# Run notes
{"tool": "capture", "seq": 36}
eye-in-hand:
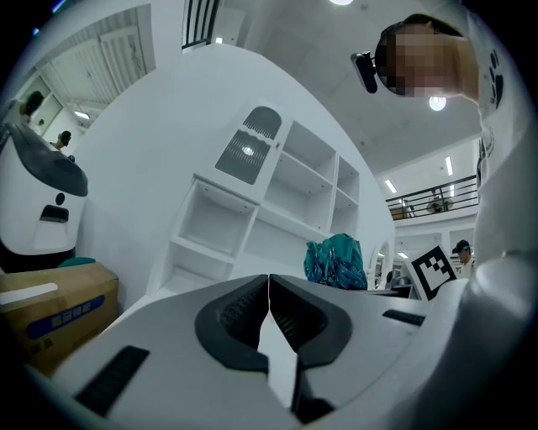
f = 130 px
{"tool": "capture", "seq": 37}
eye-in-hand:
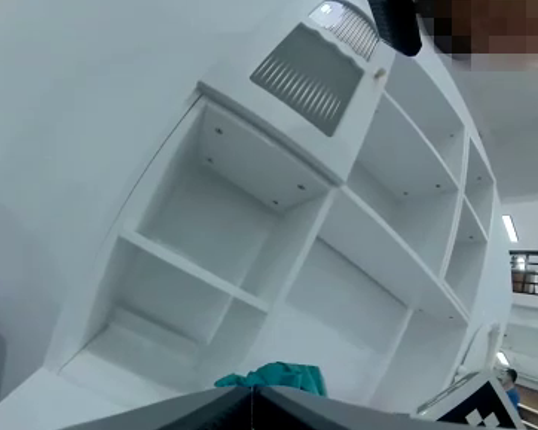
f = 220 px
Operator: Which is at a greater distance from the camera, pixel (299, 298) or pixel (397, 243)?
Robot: Pixel (299, 298)
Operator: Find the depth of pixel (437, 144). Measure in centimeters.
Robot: Approx. 86.4 centimetres
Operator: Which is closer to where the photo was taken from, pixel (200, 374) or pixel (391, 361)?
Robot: Pixel (200, 374)
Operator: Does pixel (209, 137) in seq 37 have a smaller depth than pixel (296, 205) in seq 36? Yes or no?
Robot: Yes
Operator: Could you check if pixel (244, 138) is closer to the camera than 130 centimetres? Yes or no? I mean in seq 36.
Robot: Yes
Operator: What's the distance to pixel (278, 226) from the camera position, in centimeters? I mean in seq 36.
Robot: Approx. 83.3 centimetres
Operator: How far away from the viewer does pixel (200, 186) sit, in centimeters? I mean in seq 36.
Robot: Approx. 51.5 centimetres
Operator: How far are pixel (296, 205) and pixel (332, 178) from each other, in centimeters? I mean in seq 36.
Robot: Approx. 33.3 centimetres
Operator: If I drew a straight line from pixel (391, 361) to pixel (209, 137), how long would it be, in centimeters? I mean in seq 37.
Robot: Approx. 103.5 centimetres
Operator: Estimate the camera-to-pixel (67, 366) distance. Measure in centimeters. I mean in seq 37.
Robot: Approx. 22.7 centimetres
